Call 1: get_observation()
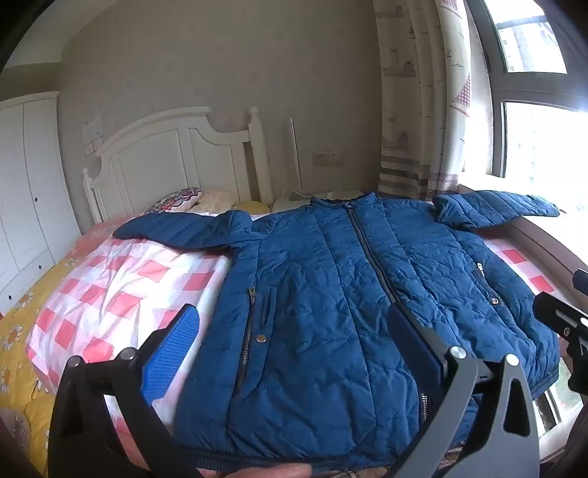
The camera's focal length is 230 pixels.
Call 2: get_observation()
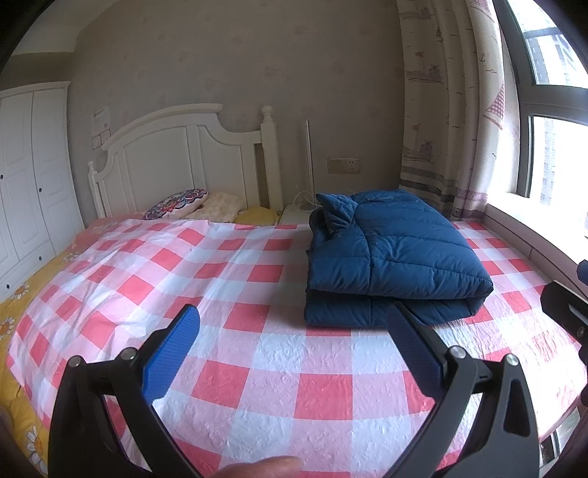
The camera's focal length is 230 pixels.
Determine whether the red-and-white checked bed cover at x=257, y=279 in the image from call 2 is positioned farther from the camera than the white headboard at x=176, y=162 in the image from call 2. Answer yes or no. No.
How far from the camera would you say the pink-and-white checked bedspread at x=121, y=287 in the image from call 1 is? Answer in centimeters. Maybe 34.3 cm.
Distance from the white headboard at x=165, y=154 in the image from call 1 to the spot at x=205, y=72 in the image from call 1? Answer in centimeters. Estimated: 56.7 cm.
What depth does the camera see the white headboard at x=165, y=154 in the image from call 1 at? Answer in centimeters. Roughly 117.6 cm from the viewpoint.
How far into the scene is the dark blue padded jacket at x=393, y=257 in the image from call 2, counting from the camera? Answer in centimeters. About 23.6 cm.
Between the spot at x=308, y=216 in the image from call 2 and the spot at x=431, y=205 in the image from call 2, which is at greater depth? The spot at x=308, y=216 in the image from call 2 is farther.
